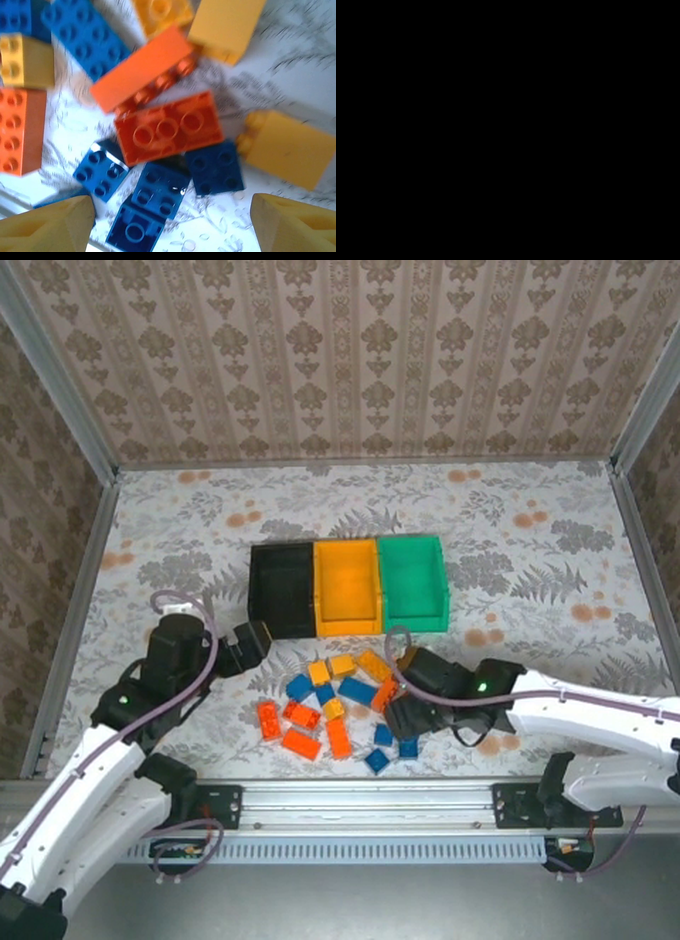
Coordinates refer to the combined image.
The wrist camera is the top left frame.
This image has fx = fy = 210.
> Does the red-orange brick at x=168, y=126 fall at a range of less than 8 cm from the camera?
no
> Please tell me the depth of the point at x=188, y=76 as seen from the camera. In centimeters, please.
about 14.4 cm
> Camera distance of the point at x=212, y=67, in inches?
about 5.5 in
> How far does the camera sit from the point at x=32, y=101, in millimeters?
about 149 mm
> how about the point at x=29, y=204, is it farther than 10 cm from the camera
yes
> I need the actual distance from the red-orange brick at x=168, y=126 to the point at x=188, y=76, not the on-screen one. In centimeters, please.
about 4.1 cm
